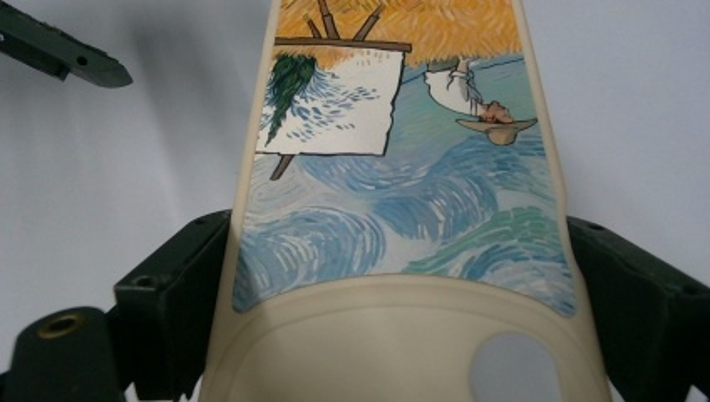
Need depth of point (640,91) from the camera. Reply in plain English. -> Seen from the camera, point (640,91) lies at a depth of 7.6 in.
Not the pixel distance, the real one: how far is point (161,221) from point (41,46)? Reply in plain English. -> As the crow flies, point (161,221) to point (41,46) is 4.0 in.
Range to point (56,297)? Reply in plain English. -> In this image, the depth of point (56,297) is roughly 7.5 in.
At what distance from the camera does point (704,258) appear? Reply in plain English. -> Point (704,258) sits 6.3 in from the camera.
Where along the depth axis is point (595,171), counting from the camera? Reply in plain English. -> Along the camera's viewing axis, point (595,171) is 7.1 in out.
farther from camera: point (41,46) or point (680,332)? Reply in plain English. -> Of the two, point (41,46) and point (680,332), the farther is point (41,46).
Is point (161,221) more distant from the camera than 6 in? (Y/N) -> Y
